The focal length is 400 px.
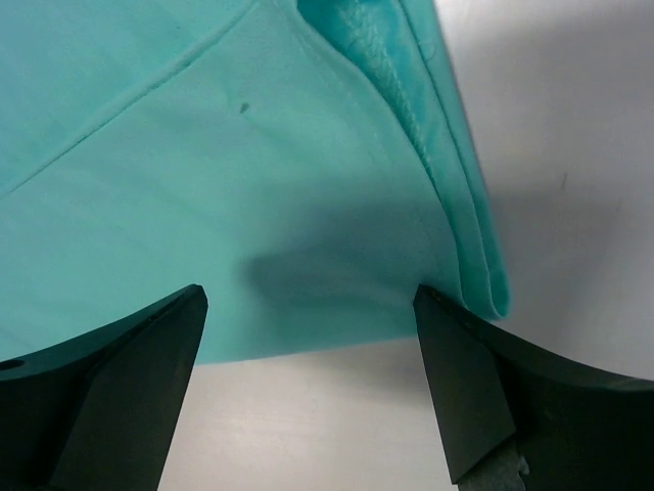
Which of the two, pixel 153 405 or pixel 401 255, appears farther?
pixel 401 255

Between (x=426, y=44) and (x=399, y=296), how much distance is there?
0.278 feet

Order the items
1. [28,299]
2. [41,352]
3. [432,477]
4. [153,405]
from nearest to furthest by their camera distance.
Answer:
1. [41,352]
2. [153,405]
3. [432,477]
4. [28,299]

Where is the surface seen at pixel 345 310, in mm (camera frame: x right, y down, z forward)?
(8, 24, 163)

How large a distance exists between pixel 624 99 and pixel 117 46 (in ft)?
0.530

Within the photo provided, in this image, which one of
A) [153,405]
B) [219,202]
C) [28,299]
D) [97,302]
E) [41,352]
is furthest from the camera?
[28,299]

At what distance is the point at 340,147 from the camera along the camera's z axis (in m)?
0.133

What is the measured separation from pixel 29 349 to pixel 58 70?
198 millimetres

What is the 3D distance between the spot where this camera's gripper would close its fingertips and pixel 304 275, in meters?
0.014

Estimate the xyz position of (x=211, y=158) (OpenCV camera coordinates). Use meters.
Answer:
(-0.044, -0.035, 0.150)

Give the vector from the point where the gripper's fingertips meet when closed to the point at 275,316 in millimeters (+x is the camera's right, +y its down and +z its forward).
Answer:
(-17, 12, 28)

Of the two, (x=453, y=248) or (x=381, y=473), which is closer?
(x=453, y=248)

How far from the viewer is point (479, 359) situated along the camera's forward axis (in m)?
0.090

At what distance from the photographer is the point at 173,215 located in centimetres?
17.0

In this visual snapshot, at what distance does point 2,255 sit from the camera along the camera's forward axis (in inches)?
8.86

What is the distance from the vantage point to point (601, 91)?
10.3 centimetres

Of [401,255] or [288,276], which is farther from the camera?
[288,276]

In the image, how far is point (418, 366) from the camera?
0.164m

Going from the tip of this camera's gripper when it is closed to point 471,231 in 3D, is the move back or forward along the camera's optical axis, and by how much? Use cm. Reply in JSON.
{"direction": "back", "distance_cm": 2.0}

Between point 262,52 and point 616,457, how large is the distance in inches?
5.16

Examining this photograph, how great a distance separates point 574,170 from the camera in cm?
11.3

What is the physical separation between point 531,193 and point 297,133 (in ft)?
0.251

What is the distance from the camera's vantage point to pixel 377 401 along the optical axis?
0.591ft

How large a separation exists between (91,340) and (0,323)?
0.237 metres

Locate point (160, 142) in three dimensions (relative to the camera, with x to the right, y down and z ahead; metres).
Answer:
(-0.065, -0.042, 0.155)

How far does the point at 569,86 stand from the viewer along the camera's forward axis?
0.343 ft

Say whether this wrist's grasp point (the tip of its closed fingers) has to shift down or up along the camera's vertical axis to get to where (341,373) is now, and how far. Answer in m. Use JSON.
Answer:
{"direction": "down", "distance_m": 0.038}
